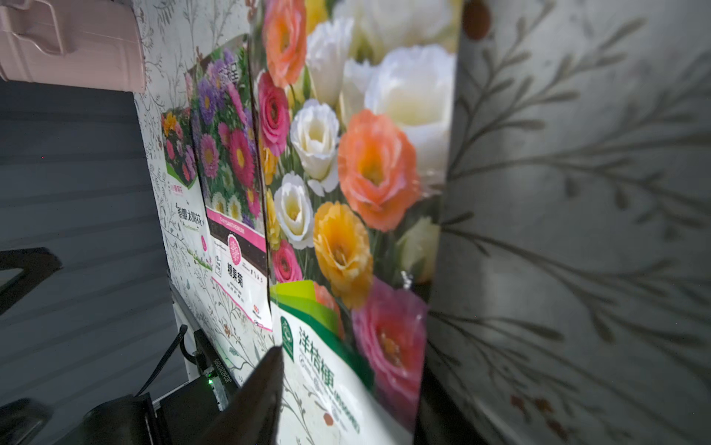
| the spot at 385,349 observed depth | 76mm |
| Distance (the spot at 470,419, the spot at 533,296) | 46mm |
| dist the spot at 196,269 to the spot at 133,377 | 414mm |
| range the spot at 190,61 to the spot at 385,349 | 231mm |
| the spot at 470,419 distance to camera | 79mm |
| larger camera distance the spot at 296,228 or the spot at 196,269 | the spot at 196,269 |
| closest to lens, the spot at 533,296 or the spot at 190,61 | the spot at 533,296 |
